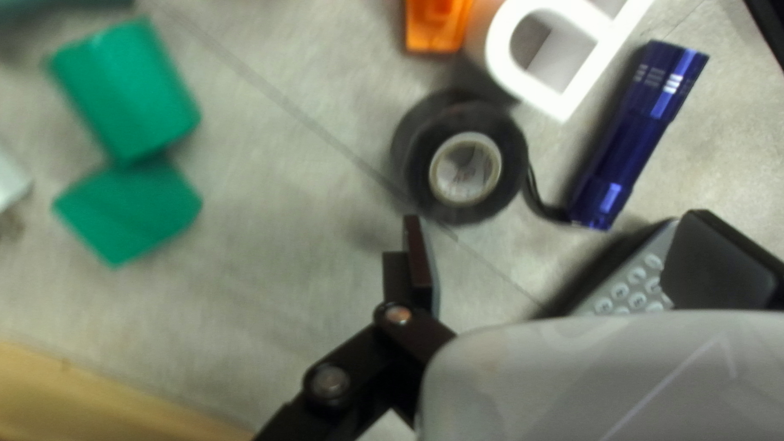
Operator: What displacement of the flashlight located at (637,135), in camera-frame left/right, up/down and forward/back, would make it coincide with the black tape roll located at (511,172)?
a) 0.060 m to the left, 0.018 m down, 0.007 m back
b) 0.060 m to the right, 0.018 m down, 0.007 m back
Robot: a
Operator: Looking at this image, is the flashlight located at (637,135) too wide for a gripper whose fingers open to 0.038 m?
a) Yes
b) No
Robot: b
